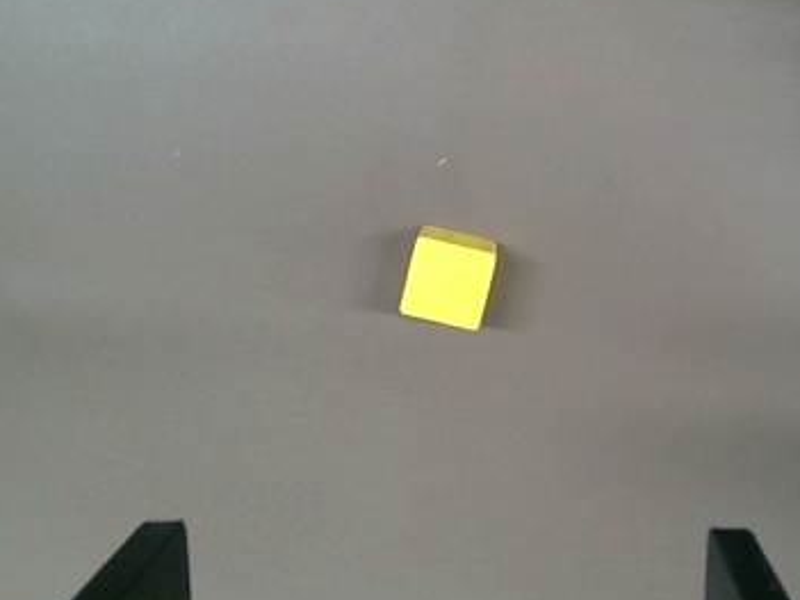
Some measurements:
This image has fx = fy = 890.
The block sideways from the fingers: how far?
About 24mm to the left, I think.
Along the approach direction, how far is the block past the fingertips?
About 372mm along the axis.
